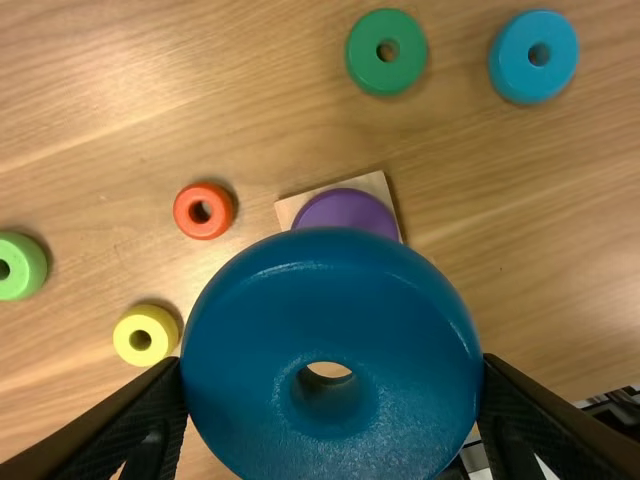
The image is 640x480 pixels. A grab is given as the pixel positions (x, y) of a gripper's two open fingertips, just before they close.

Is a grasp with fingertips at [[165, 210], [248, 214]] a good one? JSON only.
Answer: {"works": true}

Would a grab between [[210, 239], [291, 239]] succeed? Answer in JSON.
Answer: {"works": false, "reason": "finger_hits_object"}

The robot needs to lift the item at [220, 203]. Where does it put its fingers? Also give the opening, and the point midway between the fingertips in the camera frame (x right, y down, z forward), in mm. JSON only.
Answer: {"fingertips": [[190, 170], [223, 248]], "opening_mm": 64, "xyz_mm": [-89, -21, 300]}

